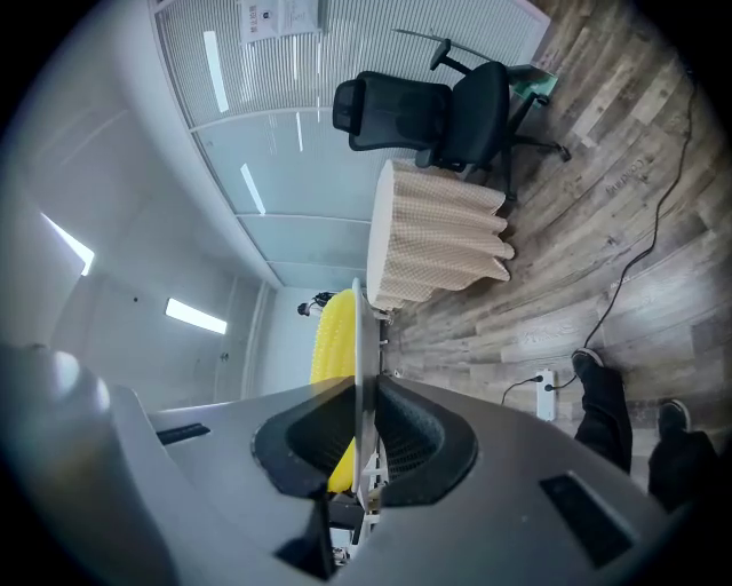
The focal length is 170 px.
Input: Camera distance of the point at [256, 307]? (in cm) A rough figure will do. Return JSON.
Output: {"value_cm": 315}
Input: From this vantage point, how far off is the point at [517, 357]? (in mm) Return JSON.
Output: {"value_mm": 716}
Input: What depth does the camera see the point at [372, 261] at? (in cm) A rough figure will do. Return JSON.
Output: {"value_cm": 128}
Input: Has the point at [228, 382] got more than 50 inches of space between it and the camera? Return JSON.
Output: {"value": true}
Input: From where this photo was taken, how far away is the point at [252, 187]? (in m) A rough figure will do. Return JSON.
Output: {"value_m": 1.39}
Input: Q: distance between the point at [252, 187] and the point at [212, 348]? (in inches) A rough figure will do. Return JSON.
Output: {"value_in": 115}
